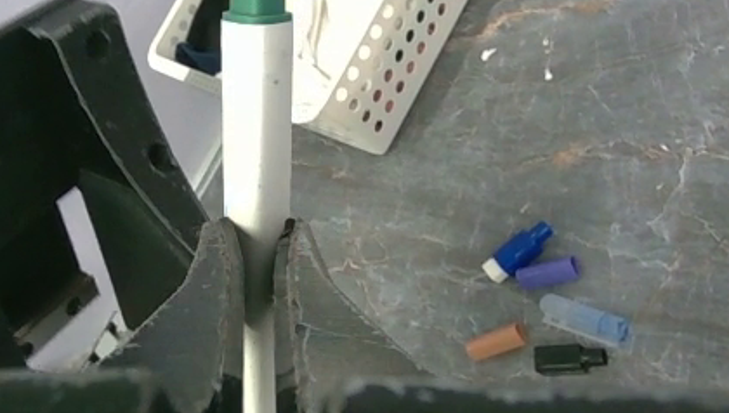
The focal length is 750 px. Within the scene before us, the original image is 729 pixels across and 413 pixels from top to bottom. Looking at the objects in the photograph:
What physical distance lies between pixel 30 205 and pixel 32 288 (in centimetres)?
3.5

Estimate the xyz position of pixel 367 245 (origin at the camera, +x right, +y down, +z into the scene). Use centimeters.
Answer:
(0.0, 2.5, 49.2)

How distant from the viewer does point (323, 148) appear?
0.543 meters

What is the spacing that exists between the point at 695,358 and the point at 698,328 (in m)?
0.014

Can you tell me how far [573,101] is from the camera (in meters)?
0.449

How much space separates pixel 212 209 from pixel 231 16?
469 millimetres

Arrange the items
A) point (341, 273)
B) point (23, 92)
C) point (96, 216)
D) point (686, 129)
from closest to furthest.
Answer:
point (23, 92), point (96, 216), point (686, 129), point (341, 273)

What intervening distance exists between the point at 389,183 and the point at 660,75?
0.171 m

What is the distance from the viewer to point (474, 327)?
1.415ft

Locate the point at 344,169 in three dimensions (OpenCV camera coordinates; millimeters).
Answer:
(-16, -27, 526)

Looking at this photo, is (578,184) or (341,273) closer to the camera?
(578,184)

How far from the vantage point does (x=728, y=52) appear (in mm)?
411

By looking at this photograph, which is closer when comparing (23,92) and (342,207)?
(23,92)

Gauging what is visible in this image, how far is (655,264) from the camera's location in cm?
39.2

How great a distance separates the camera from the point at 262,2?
128mm

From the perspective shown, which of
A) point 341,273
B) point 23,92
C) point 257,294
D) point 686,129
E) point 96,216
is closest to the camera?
point 257,294

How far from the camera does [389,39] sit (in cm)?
46.9

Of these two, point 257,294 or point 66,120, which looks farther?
point 66,120

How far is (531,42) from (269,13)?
37.6 centimetres

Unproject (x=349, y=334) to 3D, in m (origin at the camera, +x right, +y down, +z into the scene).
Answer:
(-0.002, 0.015, 0.090)

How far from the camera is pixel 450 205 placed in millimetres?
468

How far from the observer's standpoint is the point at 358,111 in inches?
18.58

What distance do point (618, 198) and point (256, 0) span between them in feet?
1.066
